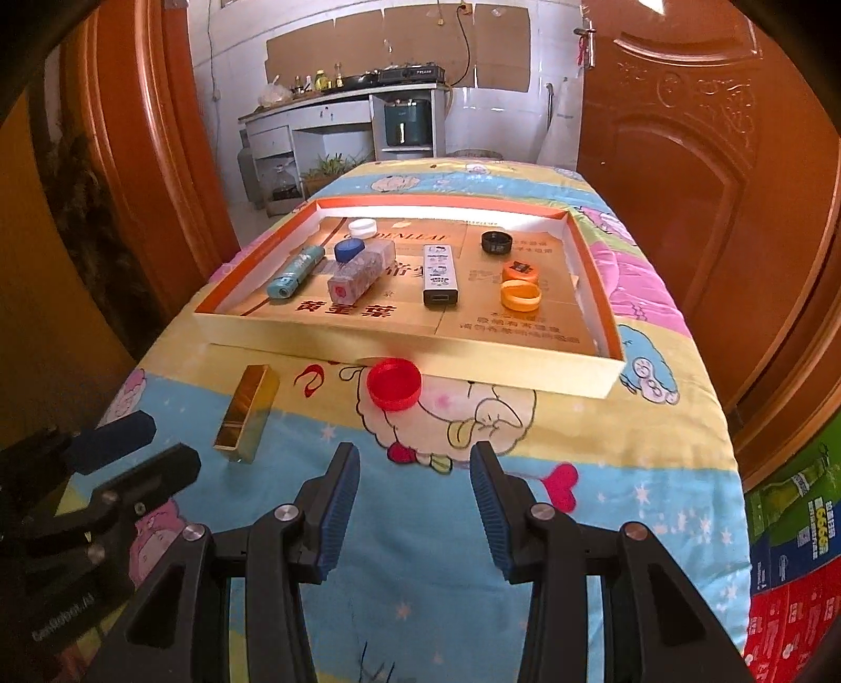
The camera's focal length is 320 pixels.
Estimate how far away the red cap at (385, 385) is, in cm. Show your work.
True size ≈ 3.2 cm
Opposite edges: (366, 385), (421, 385)
Size in the image = 421 − 366 = 55 px
Distance from the camera = focal length × true size ÷ size in the image = 320 × 3.2 ÷ 55 = 18.6 cm
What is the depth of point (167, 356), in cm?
22.4
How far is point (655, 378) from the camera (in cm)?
18.1
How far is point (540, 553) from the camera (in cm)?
6.5
